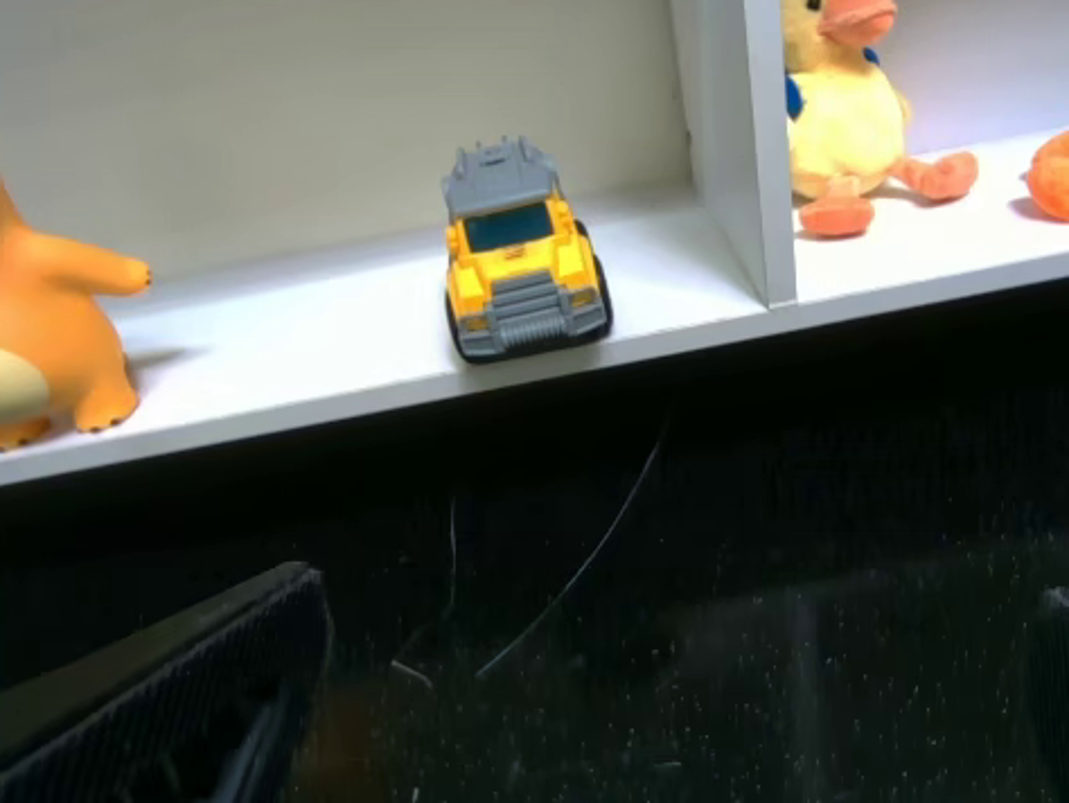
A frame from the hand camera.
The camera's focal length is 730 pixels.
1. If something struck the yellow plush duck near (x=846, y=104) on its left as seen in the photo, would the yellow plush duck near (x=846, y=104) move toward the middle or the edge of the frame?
the edge
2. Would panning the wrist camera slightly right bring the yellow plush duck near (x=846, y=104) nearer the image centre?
yes
